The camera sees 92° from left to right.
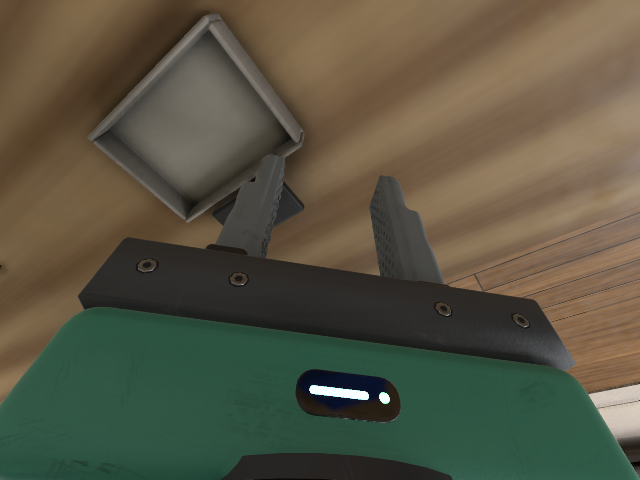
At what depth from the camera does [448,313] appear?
0.076m

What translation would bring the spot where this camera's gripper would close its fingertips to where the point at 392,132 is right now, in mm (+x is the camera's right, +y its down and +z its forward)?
(37, -32, 17)

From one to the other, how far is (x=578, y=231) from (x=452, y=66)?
1421 mm

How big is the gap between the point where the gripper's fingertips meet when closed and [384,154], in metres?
0.048

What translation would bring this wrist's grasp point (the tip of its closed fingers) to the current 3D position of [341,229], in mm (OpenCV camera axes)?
(11, 22, 64)

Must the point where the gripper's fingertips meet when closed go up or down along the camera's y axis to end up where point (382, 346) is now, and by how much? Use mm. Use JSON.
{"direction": "down", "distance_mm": 53}

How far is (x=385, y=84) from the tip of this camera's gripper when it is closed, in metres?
0.060

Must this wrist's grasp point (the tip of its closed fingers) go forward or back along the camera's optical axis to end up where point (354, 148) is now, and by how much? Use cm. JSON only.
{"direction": "forward", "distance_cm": 2.4}

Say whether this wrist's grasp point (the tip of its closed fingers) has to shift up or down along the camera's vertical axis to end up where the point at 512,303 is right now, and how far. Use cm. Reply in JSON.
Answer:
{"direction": "down", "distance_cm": 4.7}

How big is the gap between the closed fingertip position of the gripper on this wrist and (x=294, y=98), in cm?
5.1

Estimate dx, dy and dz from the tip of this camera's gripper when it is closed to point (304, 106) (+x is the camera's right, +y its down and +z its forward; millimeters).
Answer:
(-13, -44, 9)

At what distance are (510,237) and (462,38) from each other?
14.1cm

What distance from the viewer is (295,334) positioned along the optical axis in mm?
65

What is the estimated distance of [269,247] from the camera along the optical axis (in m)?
0.240

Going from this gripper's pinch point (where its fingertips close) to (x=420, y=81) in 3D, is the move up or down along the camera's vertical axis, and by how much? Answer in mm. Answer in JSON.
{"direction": "up", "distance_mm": 53}

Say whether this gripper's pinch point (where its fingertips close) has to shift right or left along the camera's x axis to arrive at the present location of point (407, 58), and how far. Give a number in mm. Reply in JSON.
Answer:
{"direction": "right", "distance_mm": 39}

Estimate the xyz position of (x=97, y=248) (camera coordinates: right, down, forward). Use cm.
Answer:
(-17.7, 0.7, 24.6)

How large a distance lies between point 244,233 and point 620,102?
207mm

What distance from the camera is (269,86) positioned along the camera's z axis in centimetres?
16.2

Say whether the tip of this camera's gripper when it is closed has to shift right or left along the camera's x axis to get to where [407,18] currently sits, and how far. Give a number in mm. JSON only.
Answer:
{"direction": "right", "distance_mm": 36}
